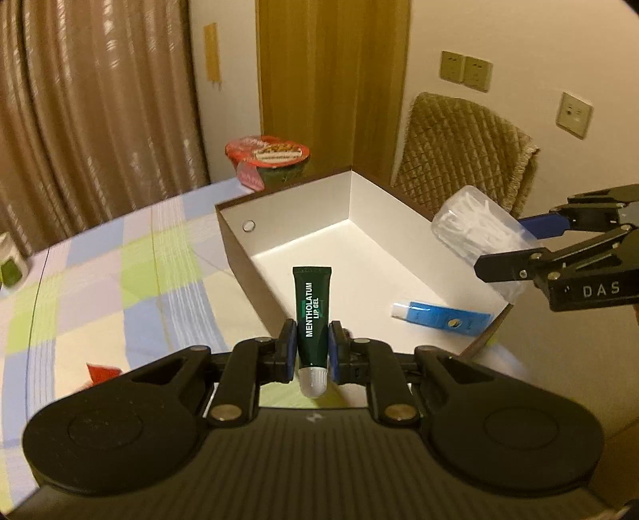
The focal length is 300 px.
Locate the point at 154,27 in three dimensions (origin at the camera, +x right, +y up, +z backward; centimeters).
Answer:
(-70.9, 100.8, -89.0)

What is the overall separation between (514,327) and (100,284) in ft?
3.494

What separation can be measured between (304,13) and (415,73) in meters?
0.417

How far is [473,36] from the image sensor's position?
0.551m

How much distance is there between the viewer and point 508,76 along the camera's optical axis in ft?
1.733

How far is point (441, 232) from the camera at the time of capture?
0.629 feet

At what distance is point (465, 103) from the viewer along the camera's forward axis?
2.130 feet

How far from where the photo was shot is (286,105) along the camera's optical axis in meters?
0.683

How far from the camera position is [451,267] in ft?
1.229

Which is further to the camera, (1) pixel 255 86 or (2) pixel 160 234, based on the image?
(1) pixel 255 86

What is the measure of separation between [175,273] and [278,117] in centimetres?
46.7

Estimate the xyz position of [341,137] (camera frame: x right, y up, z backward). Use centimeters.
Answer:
(8.1, 34.9, -83.7)

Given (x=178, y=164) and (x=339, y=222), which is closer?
(x=339, y=222)

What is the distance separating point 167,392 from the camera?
63 millimetres

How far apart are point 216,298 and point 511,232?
1.251 feet

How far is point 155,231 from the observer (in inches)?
21.15

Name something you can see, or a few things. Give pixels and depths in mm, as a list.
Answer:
- dark green lip gel tube (312,312): 156 mm
- blue tube (441,318): 359 mm
- instant noodle bowl (268,164): 542 mm
- open white-lined box (304,248): 498 mm

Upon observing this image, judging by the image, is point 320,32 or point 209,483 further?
point 320,32
